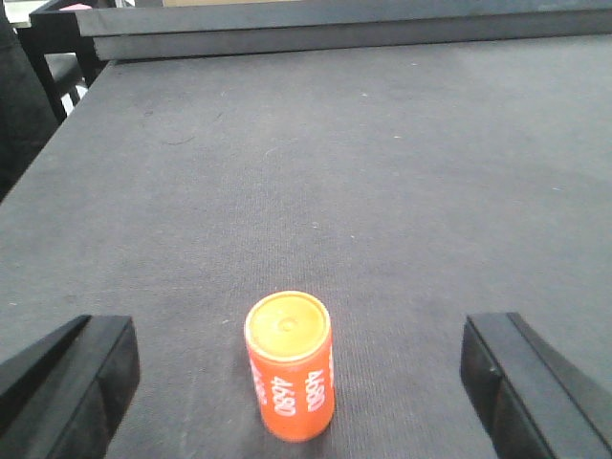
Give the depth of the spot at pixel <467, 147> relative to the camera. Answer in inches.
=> Close to 20.7 inches.
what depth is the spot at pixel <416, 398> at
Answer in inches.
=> Looks like 11.6 inches.
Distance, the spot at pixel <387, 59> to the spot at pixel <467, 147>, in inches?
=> My estimate is 10.5 inches.
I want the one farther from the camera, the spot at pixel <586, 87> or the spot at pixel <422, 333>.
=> The spot at pixel <586, 87> is further away.
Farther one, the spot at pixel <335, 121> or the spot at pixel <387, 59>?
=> The spot at pixel <387, 59> is the more distant one.
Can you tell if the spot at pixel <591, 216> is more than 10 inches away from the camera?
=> Yes
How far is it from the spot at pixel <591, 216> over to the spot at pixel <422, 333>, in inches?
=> It's about 8.5 inches.
